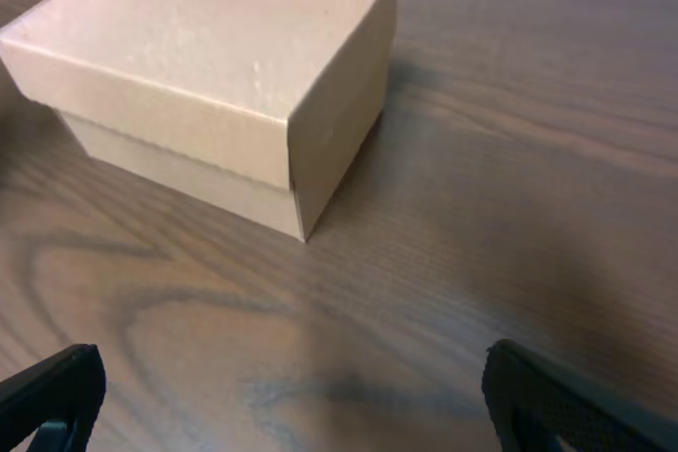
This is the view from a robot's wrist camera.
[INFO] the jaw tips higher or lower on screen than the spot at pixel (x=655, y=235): Lower.
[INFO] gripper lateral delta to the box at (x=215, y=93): Left by 1.3 inches.
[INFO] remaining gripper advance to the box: 4.6 inches.
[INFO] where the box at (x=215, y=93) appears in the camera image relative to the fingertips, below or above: Above.
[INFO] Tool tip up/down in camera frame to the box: Up.
